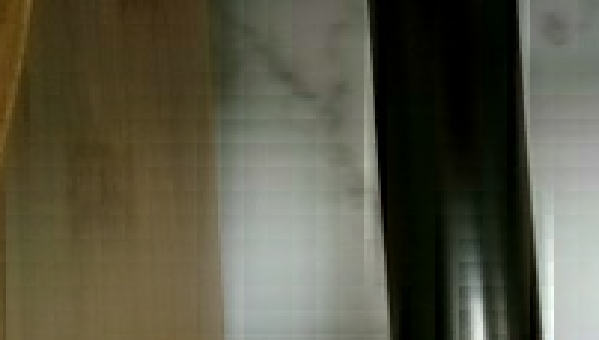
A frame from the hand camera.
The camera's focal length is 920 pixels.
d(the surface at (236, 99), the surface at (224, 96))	0.3 cm
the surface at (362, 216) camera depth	21.7 cm
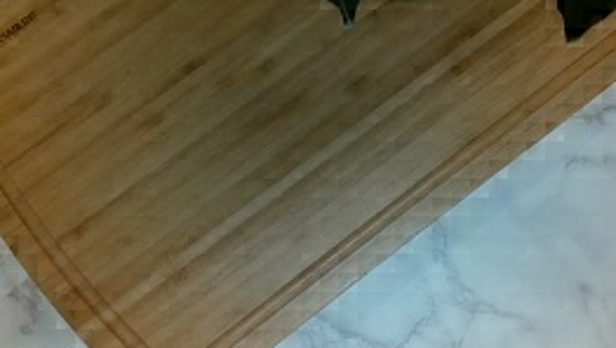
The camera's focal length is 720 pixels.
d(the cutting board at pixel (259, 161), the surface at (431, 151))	10.6 cm
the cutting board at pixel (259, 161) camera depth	44.8 cm
